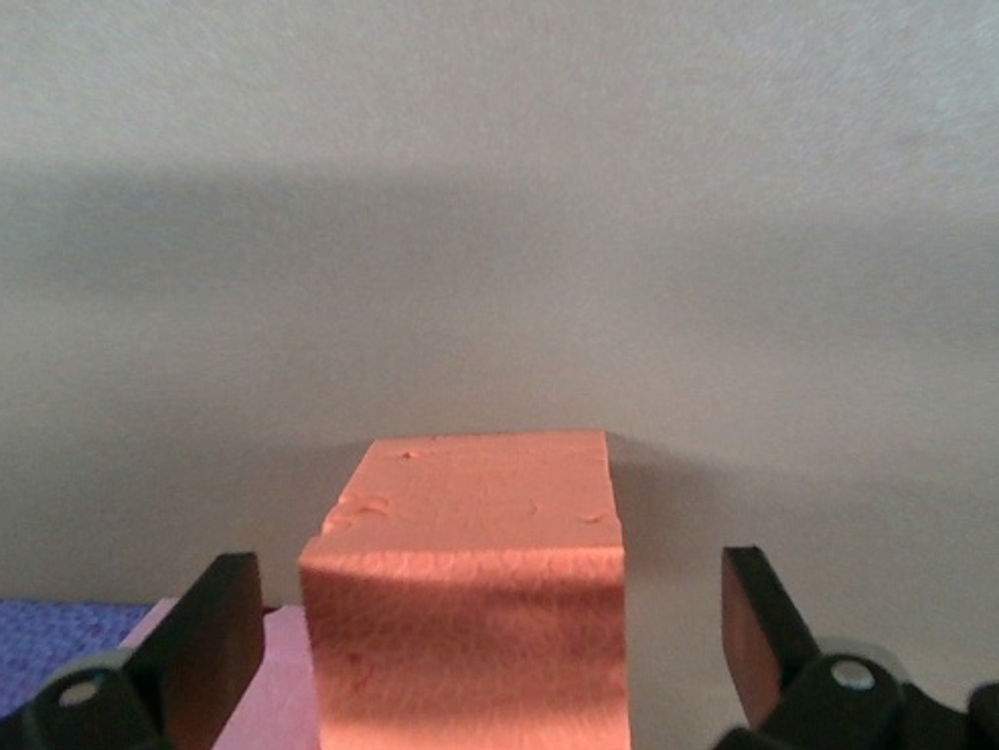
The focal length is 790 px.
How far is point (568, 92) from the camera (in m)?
0.18
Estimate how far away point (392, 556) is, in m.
0.13
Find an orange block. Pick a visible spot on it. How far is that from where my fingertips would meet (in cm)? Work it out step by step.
Where the fingertips would meet: at (494, 560), depth ≈ 16.4 cm
Orange block: at (463, 566), depth ≈ 13.2 cm
Ahead = object depth - fingertip depth = 13.2 - 16.4 = -3.2 cm
Right of the fingertips ≈ -0.3 cm
Down from the fingertips ≈ -1.0 cm
Straight-line distance = sqrt(ahead^2 + right^2 + down^2) = sqrt((-3.2)^2 + (-0.3)^2 + (-1.0)^2) = 3.4 cm
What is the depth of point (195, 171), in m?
0.19
